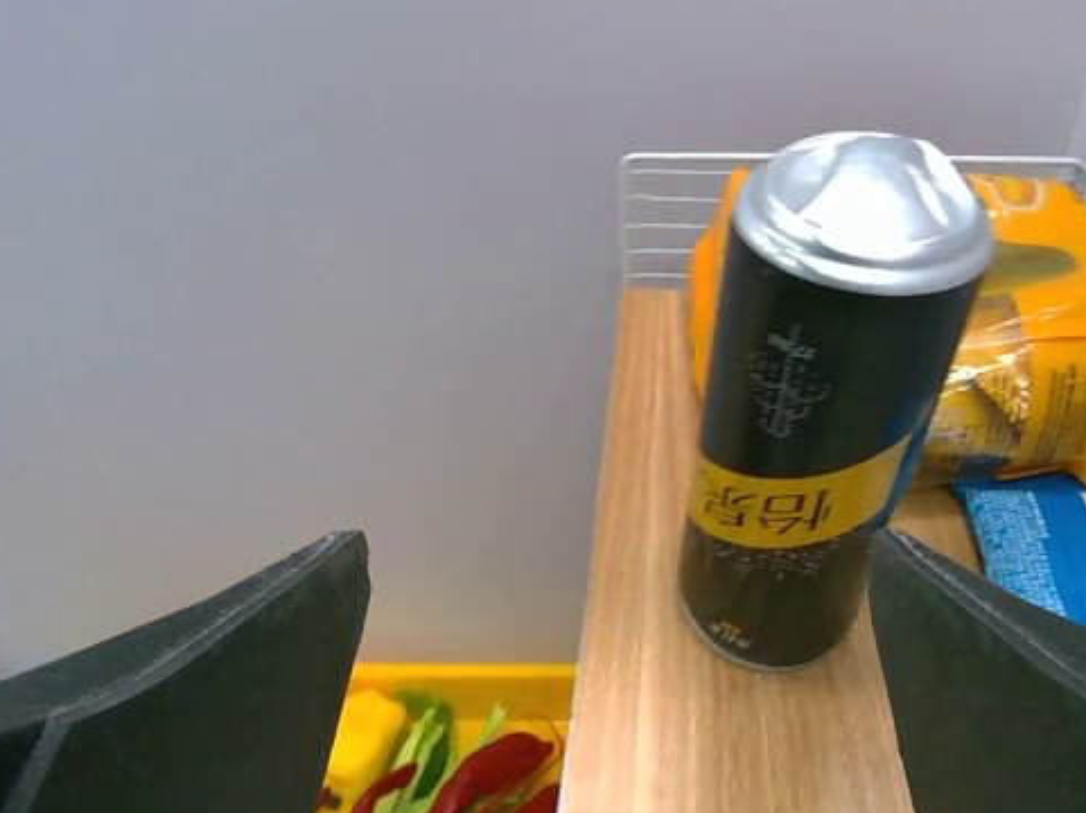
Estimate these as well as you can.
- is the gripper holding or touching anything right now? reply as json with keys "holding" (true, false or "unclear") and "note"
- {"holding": "unclear", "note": "a can stands on the wooden surface between the jaws, close to the right one, but it's hard to tell if they touch"}
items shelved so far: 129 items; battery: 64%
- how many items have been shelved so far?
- 129 items
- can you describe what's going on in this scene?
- a dark can with a silver end stands on a wooden shelf, with orange and blue packages behind it and a white wire rack at the back. two dark gripper jaws reach in from the sides, and a yellow bin with red and green vegetable-looking items sits lower down. the background is a plain grey wall.
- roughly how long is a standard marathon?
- about 42.2 km
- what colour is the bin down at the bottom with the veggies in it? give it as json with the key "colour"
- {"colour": "yellow"}
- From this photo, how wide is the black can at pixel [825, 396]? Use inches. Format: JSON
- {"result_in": 2.1}
